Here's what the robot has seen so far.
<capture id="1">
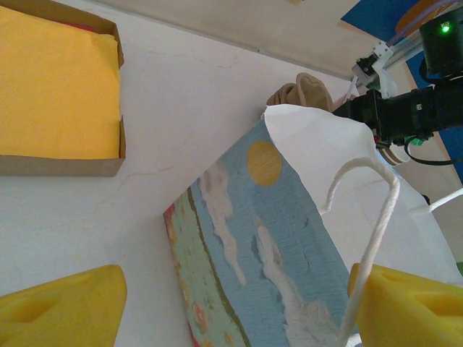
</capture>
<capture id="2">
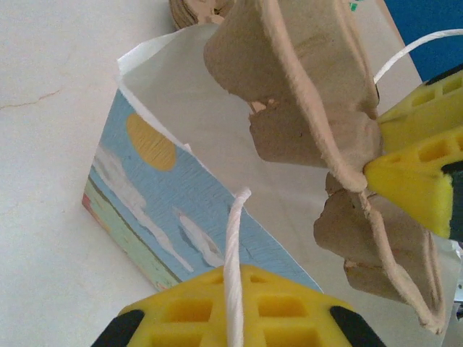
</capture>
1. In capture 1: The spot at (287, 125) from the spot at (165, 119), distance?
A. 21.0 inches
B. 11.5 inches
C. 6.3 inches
B. 11.5 inches
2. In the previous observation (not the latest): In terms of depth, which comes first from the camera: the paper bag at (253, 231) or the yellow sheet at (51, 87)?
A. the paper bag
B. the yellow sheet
A. the paper bag
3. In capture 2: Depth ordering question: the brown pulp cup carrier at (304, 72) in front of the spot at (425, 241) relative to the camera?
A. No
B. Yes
B. Yes
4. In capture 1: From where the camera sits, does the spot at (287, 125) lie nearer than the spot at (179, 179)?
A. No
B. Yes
B. Yes
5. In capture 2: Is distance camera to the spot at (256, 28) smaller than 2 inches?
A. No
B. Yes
A. No
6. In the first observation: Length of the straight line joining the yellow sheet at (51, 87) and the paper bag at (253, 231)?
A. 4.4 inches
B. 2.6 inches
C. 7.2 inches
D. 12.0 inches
D. 12.0 inches
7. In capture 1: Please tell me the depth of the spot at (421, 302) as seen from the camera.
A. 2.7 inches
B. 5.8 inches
A. 2.7 inches
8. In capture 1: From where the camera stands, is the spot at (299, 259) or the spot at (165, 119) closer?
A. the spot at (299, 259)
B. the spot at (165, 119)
A. the spot at (299, 259)
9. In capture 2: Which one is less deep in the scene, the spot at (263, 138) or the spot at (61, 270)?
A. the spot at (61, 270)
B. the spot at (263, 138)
B. the spot at (263, 138)
